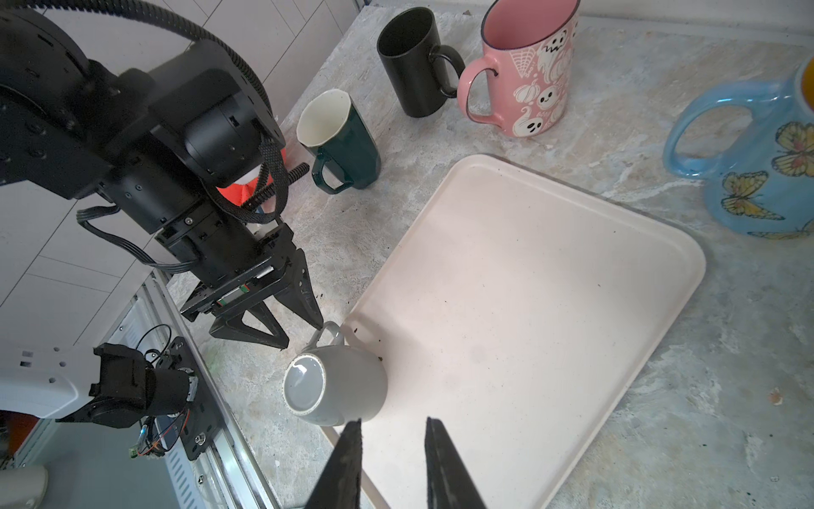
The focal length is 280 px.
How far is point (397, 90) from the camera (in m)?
0.428
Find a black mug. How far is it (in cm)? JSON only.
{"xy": [413, 55], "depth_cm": 37.2}
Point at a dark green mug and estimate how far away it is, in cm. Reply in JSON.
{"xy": [332, 130], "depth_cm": 38.6}
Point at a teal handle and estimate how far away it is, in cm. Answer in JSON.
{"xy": [323, 158], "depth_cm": 37.3}
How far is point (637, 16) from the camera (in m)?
0.360
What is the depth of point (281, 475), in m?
0.363
